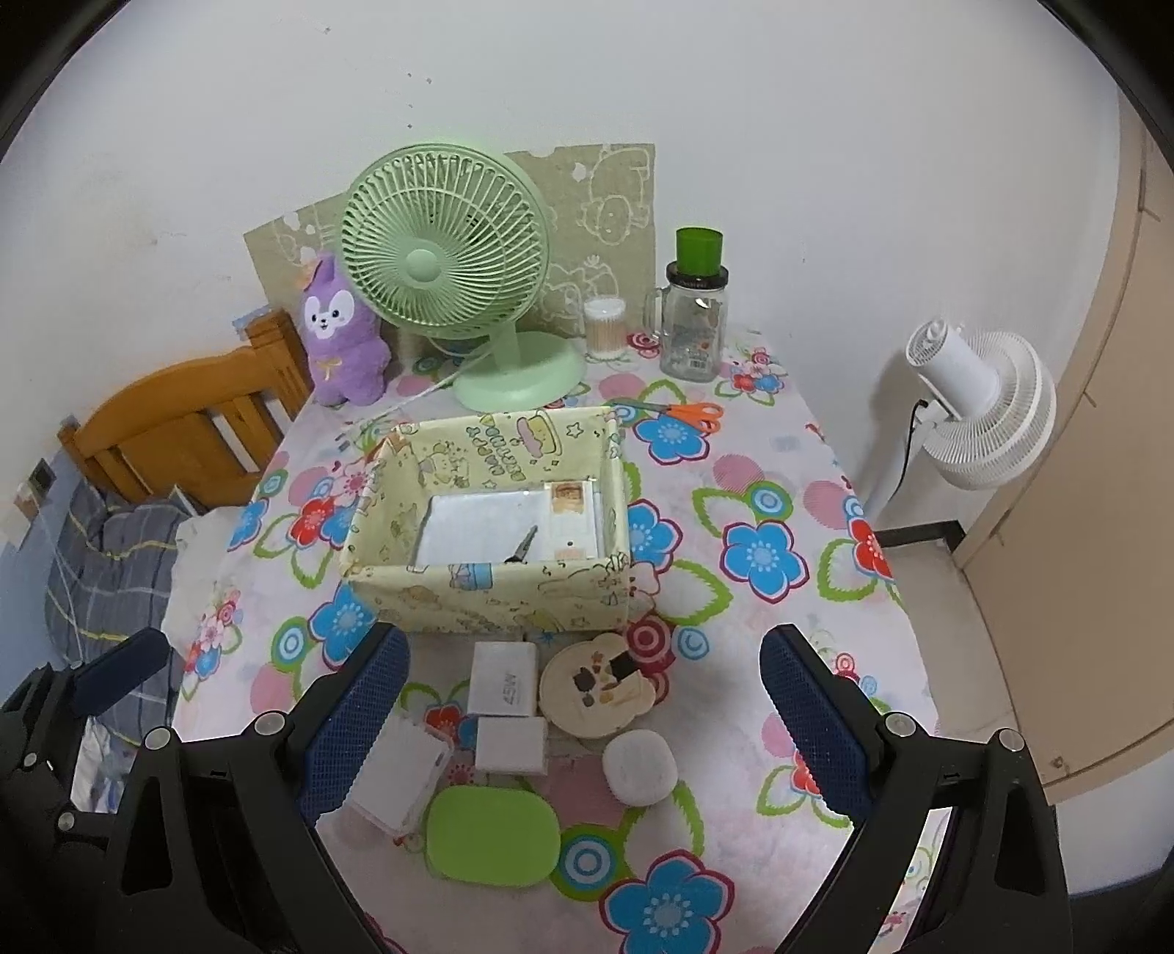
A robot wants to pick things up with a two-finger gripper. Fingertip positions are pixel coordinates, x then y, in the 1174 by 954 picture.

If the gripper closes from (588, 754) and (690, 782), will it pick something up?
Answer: Yes

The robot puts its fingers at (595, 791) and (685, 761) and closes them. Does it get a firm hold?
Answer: Yes

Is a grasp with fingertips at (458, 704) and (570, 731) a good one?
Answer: Yes

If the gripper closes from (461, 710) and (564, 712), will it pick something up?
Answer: Yes

